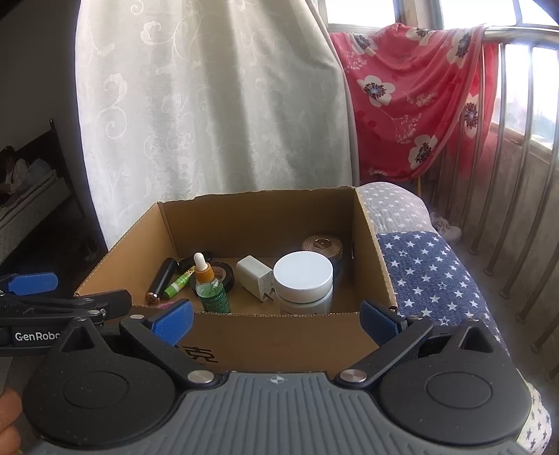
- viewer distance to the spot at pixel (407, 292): 12 in
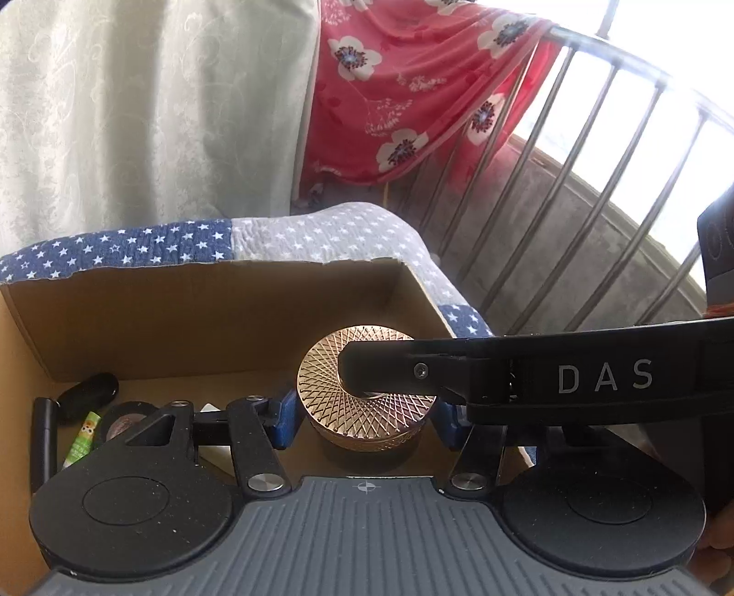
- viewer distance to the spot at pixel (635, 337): 2 in
